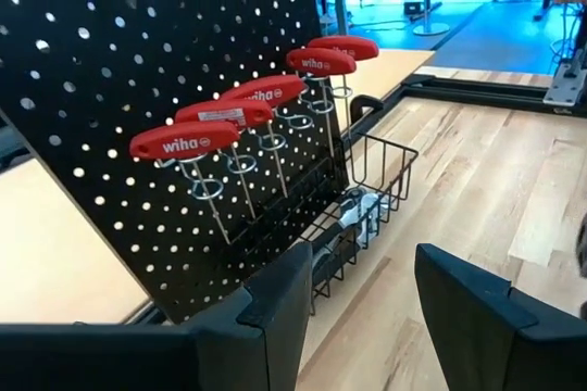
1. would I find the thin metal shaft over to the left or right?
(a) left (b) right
(a)
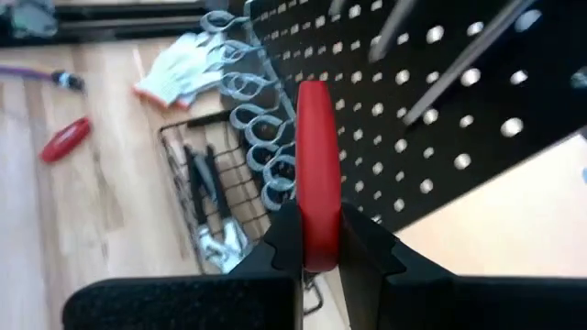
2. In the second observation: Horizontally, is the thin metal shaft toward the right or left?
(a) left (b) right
(b)
